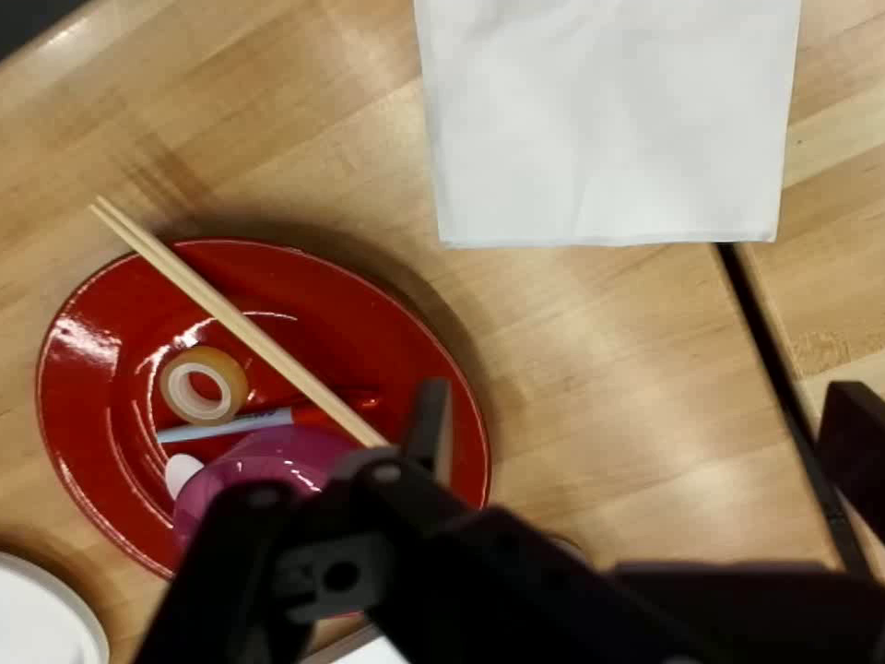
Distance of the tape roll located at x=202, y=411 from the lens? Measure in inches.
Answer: 15 inches
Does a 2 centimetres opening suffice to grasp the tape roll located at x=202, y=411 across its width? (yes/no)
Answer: no
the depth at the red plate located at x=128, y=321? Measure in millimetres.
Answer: 361 millimetres
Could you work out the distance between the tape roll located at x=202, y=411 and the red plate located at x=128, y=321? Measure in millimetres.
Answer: 64 millimetres
